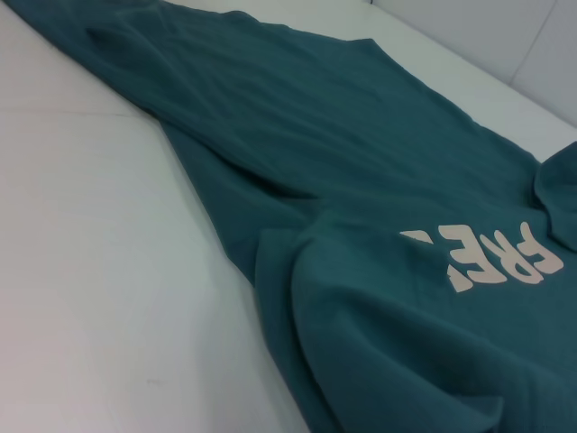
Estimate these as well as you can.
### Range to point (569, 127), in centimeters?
Point (569, 127) sits about 87 cm away.

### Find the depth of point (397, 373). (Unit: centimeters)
Approximately 23 cm.

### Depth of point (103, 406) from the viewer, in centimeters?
It's 20 cm away.

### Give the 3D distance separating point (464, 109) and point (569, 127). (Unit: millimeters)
approx 243 mm

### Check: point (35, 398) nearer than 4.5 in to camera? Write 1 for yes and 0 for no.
0

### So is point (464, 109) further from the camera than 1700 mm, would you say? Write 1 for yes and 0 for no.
0

